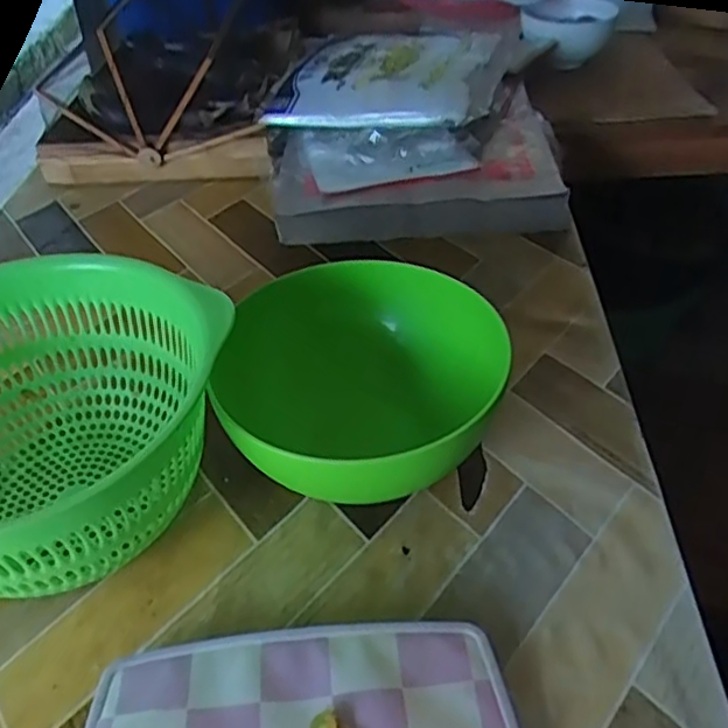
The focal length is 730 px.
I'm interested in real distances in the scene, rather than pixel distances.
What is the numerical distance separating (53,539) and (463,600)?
22.1 centimetres

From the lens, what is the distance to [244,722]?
0.36 metres

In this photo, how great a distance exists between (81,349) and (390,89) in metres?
0.37

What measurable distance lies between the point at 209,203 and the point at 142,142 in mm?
89

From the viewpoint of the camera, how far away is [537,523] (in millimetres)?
453

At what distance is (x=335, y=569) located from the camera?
0.43 meters

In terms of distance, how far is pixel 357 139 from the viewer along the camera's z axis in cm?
67.9

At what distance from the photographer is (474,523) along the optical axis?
45.3 cm

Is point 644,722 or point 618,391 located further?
point 618,391

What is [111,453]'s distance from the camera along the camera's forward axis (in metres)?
0.50

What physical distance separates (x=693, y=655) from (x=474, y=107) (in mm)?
464

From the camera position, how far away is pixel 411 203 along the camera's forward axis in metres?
0.67

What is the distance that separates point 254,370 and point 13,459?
17.8 centimetres

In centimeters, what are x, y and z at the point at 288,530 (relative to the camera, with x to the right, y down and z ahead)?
(-4.7, 10.3, 45.3)

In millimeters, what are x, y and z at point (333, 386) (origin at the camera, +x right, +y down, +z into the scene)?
(-21, 15, 492)

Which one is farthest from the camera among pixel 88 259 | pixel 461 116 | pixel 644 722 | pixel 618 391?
pixel 461 116

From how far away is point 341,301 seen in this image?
0.49 meters

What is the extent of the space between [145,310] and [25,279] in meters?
0.08

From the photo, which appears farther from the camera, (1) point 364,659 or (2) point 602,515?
(2) point 602,515

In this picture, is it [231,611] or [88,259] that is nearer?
[231,611]

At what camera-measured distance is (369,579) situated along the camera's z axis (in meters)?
0.42

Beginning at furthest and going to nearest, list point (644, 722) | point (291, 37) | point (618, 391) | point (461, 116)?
point (291, 37), point (461, 116), point (618, 391), point (644, 722)

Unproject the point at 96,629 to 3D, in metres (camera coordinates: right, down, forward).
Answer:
(-0.150, 0.149, 0.411)
